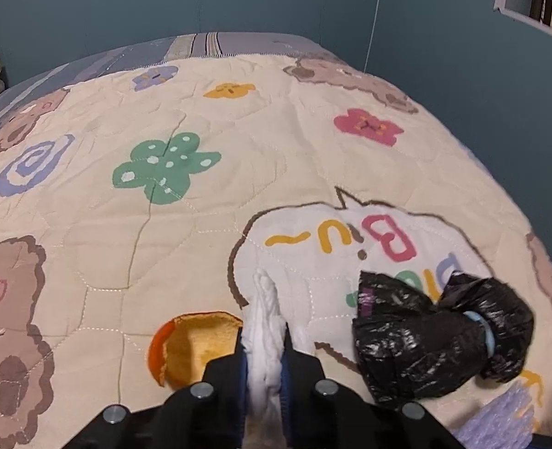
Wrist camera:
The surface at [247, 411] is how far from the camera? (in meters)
It's roughly 0.080m from the lens.
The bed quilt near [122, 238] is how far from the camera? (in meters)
It's roughly 0.177m from the lens.
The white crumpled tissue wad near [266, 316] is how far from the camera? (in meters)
It's roughly 0.095m from the lens.
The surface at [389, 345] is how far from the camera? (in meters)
It's roughly 0.120m from the lens.
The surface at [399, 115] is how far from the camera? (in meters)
It's roughly 0.340m from the lens.
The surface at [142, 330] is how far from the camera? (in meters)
It's roughly 0.136m from the lens.
